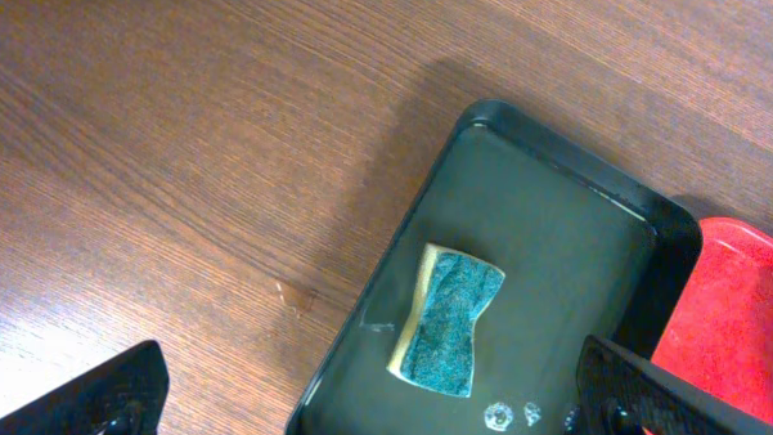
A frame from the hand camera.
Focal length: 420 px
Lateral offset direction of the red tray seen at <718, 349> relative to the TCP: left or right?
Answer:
Looks like right.
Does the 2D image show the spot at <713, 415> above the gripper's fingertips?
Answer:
No.
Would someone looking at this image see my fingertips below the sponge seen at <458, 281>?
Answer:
Yes.
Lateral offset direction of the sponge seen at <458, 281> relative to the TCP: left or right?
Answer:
Looks like right.
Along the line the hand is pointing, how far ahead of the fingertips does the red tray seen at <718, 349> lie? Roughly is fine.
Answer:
17cm or so.
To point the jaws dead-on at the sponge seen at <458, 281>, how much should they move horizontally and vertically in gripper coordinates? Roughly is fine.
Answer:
To center the sponge seen at <458, 281> on the tool axis, the gripper moves 6cm right and 9cm down.
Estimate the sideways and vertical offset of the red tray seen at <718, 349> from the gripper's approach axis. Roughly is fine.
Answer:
It's 26cm right and 16cm down in the gripper's frame.
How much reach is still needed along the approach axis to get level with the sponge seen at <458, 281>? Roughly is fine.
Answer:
Around 16cm forward.
